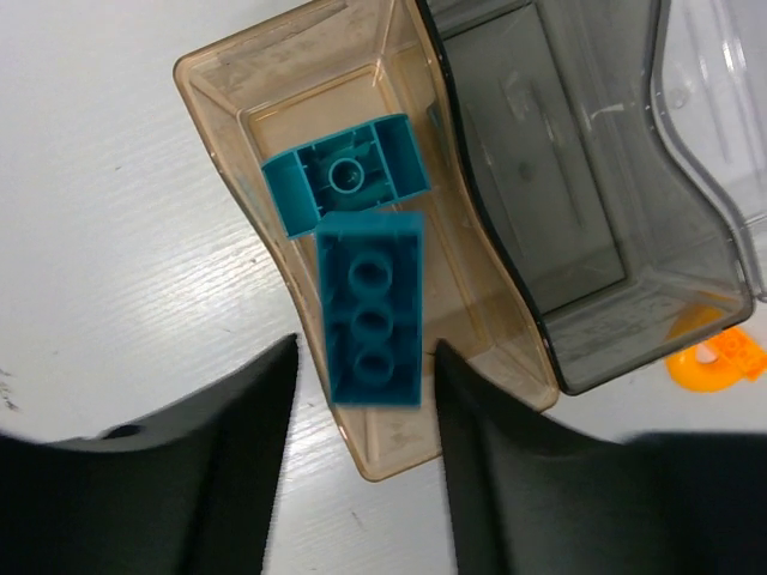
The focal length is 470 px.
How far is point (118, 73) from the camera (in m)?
0.21
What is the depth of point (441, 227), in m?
0.22
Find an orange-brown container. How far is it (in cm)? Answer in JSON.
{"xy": [217, 83], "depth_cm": 16.3}
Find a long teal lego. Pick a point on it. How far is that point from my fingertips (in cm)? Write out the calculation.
Where the fingertips would meet: at (363, 346), depth ~ 14.9 cm
Long teal lego: at (374, 306), depth ~ 13.3 cm
Forward = object depth - fingertip depth = 13.3 - 14.9 = -1.6 cm
Right of the fingertips ~ 0.4 cm
Down from the fingertips ~ -1.3 cm
Total distance = sqrt(forward**2 + right**2 + down**2) = sqrt((-1.6)**2 + 0.4**2 + (-1.3)**2) = 2.1 cm
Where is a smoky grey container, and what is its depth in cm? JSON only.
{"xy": [562, 179], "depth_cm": 22.4}
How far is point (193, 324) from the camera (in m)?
0.23
